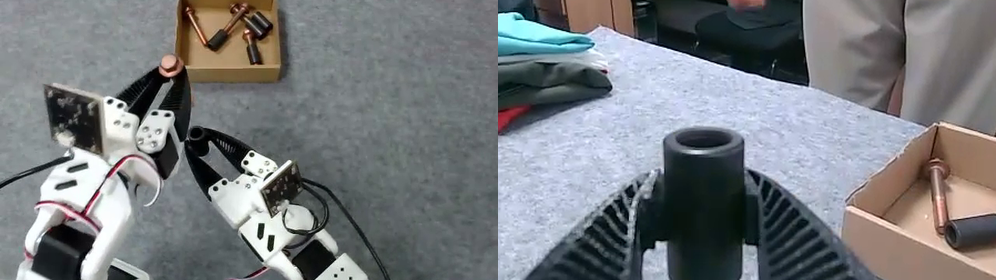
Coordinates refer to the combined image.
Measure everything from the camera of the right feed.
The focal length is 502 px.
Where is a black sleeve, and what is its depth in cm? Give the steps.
Location: (703, 210)
Opposite edges: (662, 210), (745, 210)
Span in pixels = 745 - 662 = 83 px
Actual span ~ 2.1 cm
Distance = focal length * actual span / span in pixels = 502 * 2.1 / 83 = 12.7 cm
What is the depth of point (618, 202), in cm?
11.8
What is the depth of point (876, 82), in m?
0.745
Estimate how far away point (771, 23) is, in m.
1.963
